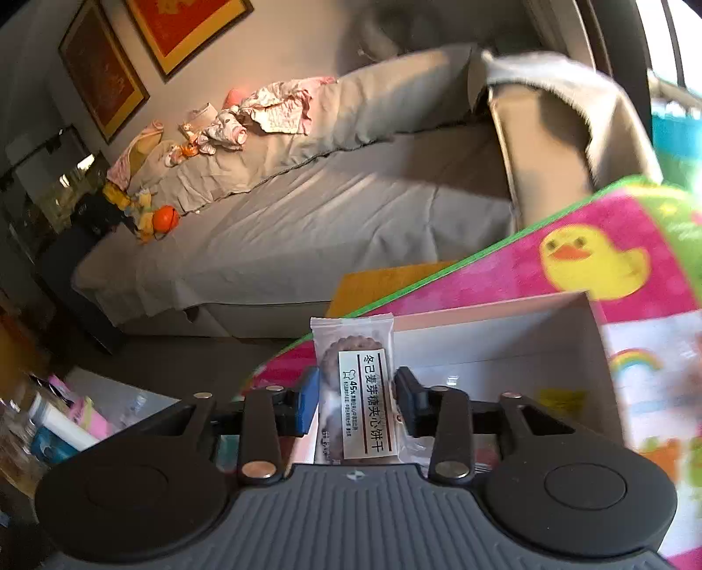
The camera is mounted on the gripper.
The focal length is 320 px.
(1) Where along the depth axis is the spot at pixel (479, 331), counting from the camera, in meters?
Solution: 0.227 m
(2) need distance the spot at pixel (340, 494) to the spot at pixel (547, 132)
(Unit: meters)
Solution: 0.579 m
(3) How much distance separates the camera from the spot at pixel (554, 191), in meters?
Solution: 0.489 m
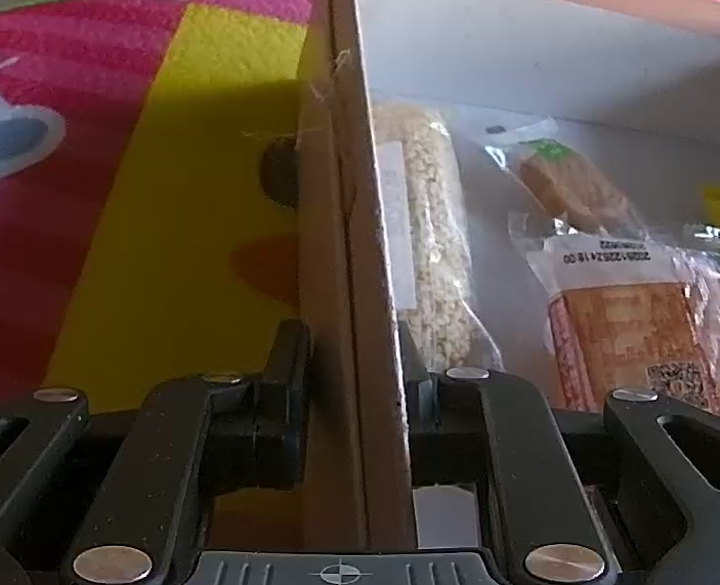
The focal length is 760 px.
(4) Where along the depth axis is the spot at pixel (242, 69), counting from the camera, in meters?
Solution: 0.262 m
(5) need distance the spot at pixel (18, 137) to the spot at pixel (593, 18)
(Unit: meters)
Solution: 0.197 m
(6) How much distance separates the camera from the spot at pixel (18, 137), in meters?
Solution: 0.215 m
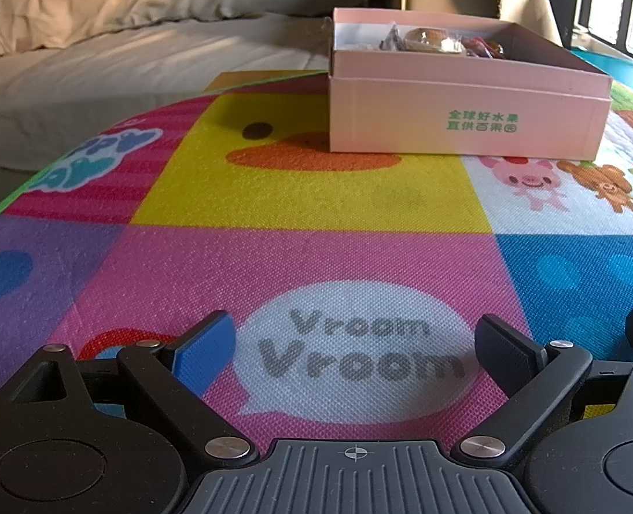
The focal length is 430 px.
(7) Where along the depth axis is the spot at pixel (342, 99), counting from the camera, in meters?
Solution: 0.247 m
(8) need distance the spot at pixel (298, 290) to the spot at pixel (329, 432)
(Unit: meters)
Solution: 0.068 m
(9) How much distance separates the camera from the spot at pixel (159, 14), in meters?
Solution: 1.153 m
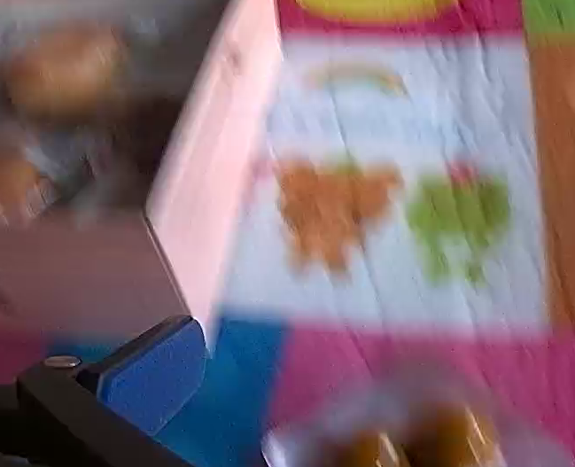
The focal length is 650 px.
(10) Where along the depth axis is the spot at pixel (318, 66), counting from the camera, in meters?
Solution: 0.369 m
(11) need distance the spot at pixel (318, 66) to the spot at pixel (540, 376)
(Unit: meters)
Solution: 0.222 m
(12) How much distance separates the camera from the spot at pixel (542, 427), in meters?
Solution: 0.203 m
